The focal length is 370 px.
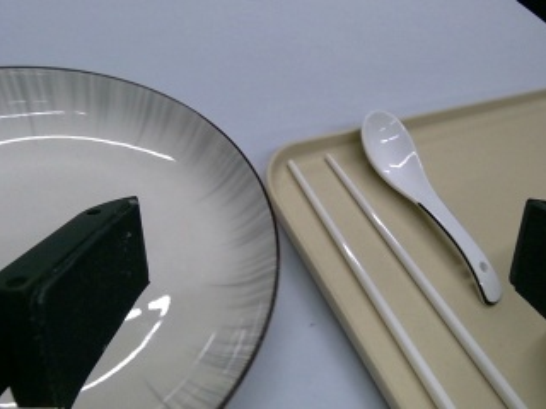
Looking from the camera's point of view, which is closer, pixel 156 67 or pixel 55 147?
pixel 55 147

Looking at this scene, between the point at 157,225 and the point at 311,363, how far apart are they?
95 millimetres

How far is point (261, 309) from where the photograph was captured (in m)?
0.14

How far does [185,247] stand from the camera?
0.17 meters

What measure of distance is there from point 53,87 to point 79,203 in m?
0.06

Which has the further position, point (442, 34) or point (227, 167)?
point (442, 34)

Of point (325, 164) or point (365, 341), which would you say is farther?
point (325, 164)

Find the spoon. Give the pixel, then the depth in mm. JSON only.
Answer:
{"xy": [424, 196], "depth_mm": 225}

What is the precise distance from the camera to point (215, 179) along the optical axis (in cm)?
18.7

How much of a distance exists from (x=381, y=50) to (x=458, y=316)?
0.26m

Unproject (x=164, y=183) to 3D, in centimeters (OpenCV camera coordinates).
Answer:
(-5.4, -1.1, 19.0)

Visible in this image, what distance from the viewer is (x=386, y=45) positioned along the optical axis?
1.157 ft

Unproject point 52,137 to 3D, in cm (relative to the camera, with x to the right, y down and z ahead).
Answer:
(-10.8, -3.3, 18.6)

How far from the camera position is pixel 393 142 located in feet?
0.79

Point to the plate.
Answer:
(74,212)

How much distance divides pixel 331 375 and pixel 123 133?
0.16 metres

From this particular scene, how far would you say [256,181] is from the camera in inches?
6.85

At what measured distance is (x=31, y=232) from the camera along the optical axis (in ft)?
0.53

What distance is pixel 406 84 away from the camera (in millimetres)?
321

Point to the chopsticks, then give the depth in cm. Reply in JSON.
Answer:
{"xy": [372, 288], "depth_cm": 18.5}
